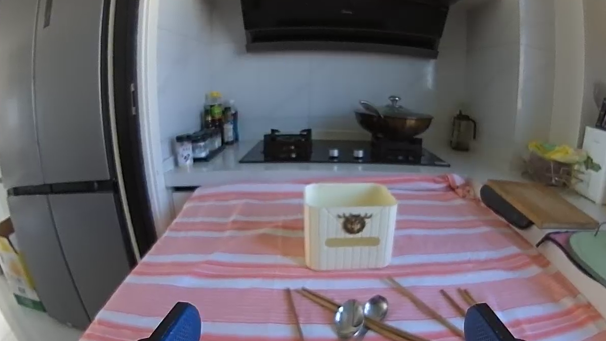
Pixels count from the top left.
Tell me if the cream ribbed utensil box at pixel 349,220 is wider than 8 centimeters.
yes
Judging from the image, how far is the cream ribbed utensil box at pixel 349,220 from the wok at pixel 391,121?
68.1 centimeters
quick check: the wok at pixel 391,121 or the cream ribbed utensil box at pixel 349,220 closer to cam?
the cream ribbed utensil box
